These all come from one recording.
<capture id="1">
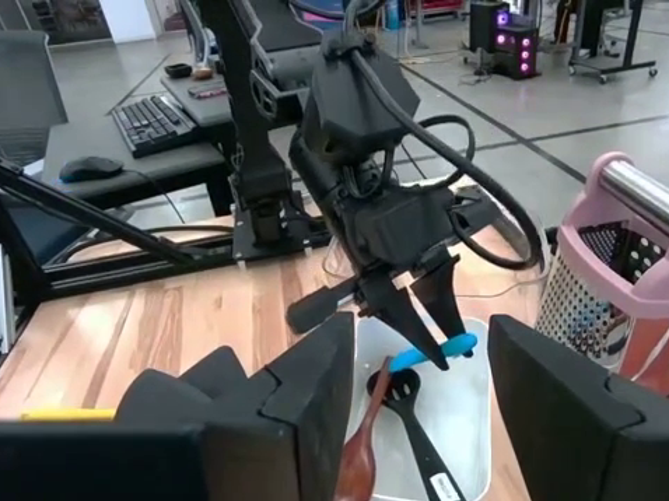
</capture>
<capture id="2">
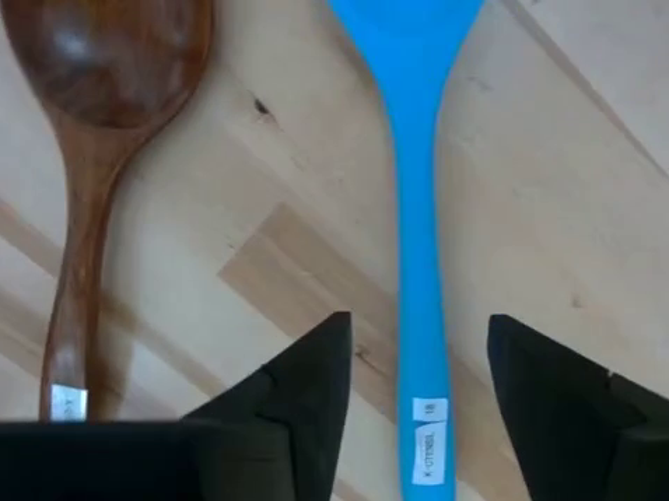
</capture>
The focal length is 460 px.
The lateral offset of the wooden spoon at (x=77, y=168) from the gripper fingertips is 107 mm left.
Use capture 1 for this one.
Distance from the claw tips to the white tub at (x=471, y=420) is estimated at 380 mm.
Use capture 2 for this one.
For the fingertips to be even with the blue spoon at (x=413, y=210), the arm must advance 42 mm.
